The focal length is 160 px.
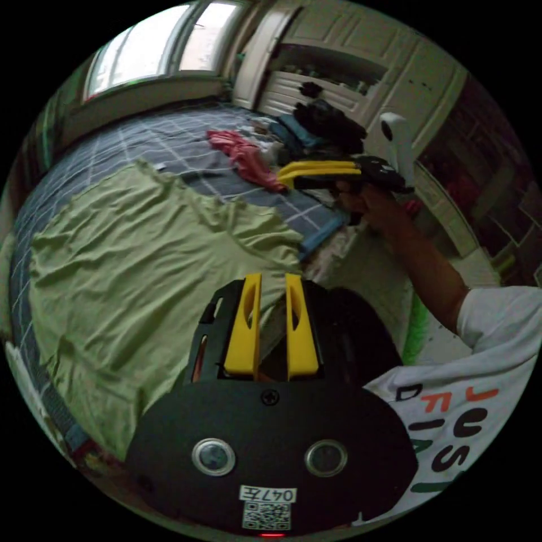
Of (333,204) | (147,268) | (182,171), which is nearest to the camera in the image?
(147,268)

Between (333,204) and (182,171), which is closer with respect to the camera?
(182,171)

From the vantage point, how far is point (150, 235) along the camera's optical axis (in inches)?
13.19

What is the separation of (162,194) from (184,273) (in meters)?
0.328

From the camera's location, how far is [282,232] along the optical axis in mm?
440

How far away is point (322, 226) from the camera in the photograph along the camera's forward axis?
0.578 metres

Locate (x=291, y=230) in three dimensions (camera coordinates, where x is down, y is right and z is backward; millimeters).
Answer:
(-135, 53, -464)

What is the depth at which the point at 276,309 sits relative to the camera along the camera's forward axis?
1.186 feet

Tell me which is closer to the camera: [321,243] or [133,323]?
[133,323]

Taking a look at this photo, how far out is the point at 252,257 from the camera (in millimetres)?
388

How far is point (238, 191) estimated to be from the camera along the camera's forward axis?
1.755 feet

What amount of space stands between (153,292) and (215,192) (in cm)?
39.7

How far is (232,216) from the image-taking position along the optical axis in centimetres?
43.2

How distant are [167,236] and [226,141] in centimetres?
66.0

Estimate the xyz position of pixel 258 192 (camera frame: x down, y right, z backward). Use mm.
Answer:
(-319, -59, -564)

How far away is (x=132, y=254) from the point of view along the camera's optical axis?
29.4 centimetres

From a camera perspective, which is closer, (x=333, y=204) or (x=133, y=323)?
(x=133, y=323)

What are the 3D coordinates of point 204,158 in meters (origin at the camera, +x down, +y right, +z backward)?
(-0.556, -0.327, -0.593)

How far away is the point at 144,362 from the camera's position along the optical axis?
20.7 centimetres

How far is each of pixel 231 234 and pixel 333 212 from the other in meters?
0.489

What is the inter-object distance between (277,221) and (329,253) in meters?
0.217

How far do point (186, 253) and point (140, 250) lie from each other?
12.3cm

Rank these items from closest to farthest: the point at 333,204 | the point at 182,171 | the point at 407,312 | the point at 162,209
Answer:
the point at 162,209 < the point at 182,171 < the point at 333,204 < the point at 407,312
